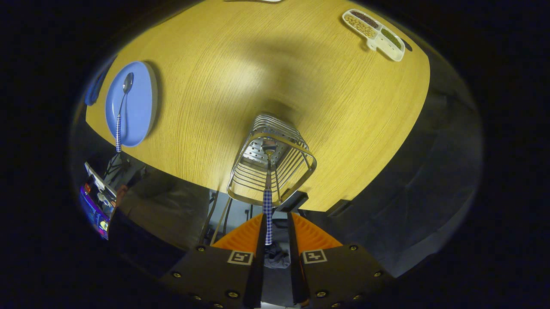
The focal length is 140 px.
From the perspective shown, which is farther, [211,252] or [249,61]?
[249,61]

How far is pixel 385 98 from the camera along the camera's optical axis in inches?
7.56

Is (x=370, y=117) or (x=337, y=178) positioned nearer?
(x=370, y=117)

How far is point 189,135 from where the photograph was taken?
0.214 meters

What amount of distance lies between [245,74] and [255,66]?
21 millimetres

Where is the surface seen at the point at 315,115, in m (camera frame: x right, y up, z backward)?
(0.061, 0.085, -0.216)

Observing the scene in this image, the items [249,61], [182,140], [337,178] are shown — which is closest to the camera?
[249,61]

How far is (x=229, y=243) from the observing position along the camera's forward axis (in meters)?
0.083

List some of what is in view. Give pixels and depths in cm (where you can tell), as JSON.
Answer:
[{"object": "fork", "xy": [268, 201]}, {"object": "wooden tabletop", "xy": [258, 64], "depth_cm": 15.7}, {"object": "spoon", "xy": [118, 127]}, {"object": "blue plate", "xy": [140, 103]}, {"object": "wire cutlery holder", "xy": [275, 160]}]

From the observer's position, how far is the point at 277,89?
185 millimetres

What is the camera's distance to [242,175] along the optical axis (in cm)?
28.3

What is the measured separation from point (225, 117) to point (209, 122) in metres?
0.031

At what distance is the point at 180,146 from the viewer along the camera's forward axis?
0.224 meters

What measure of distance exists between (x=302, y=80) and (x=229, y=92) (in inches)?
4.41

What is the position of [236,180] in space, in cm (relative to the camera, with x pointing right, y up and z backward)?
(-9.0, -5.0, -29.1)

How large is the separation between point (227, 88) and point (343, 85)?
0.185 m

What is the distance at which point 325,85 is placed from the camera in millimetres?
185

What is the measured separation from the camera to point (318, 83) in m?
0.182
